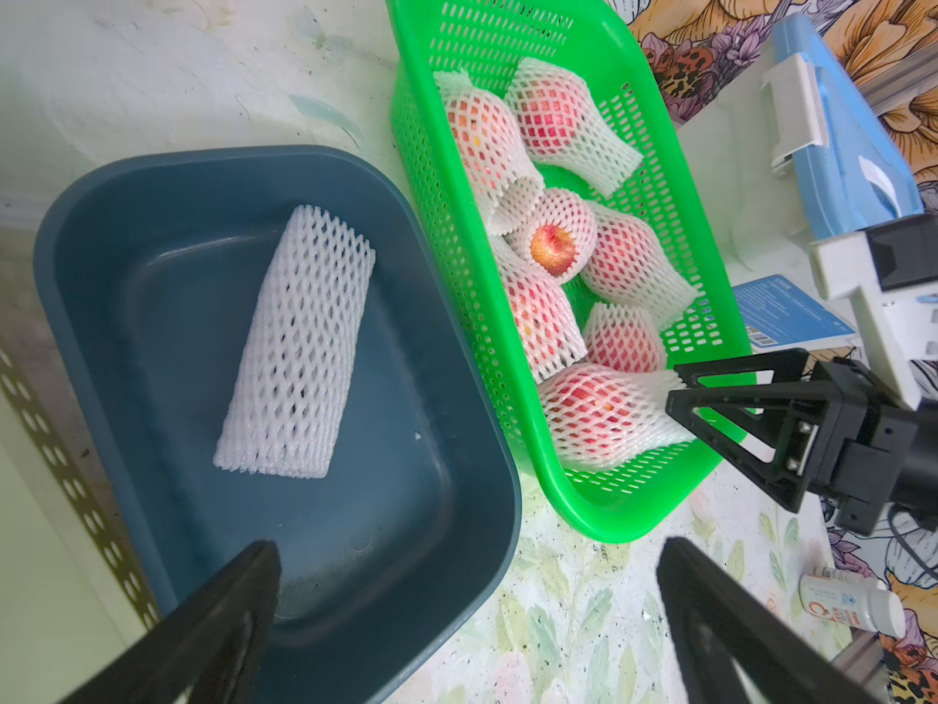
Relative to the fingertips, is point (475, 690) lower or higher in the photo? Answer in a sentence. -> In the photo, point (475, 690) appears lower than the fingertips.
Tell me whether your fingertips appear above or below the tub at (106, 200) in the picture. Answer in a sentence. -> The fingertips appear below the tub at (106, 200) in the picture.
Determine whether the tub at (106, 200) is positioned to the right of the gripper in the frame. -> no
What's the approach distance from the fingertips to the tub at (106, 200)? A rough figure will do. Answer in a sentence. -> Only counting the approach direction, the tub at (106, 200) is forward of the fingertip plane by 4 inches.
